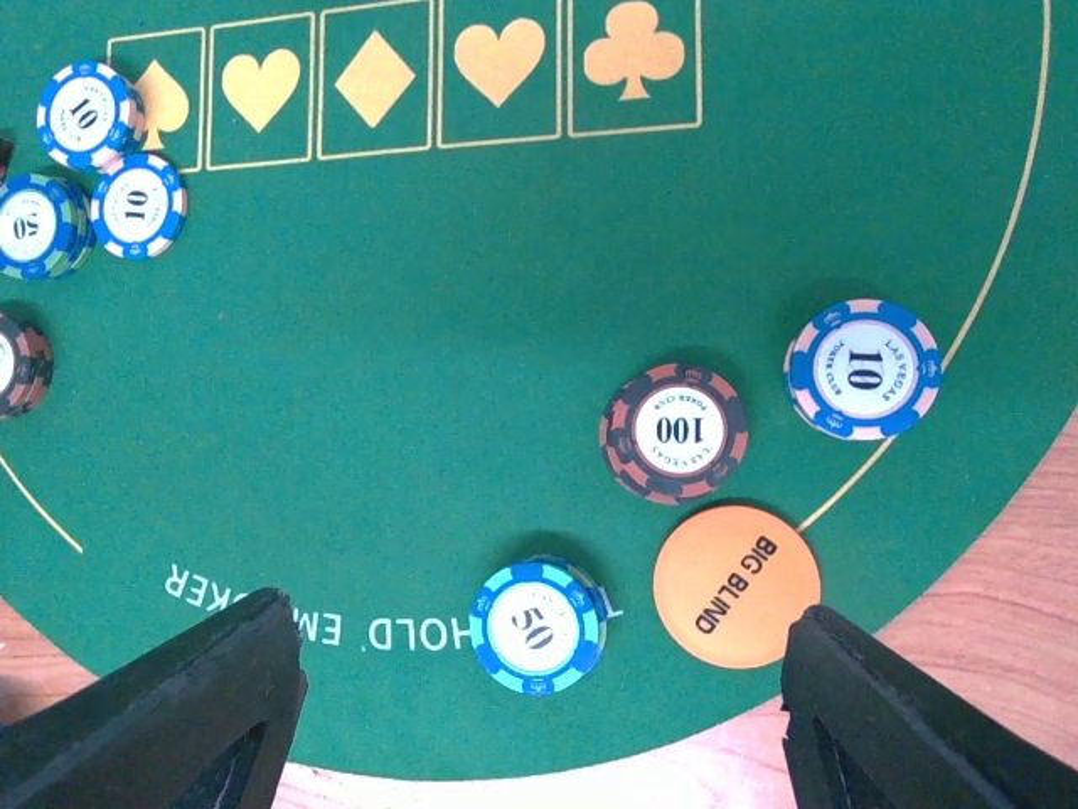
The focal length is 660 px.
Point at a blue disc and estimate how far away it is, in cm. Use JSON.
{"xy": [533, 622], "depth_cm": 20.1}
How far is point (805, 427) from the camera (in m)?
0.201
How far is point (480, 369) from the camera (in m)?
0.221
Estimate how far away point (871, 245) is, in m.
0.199
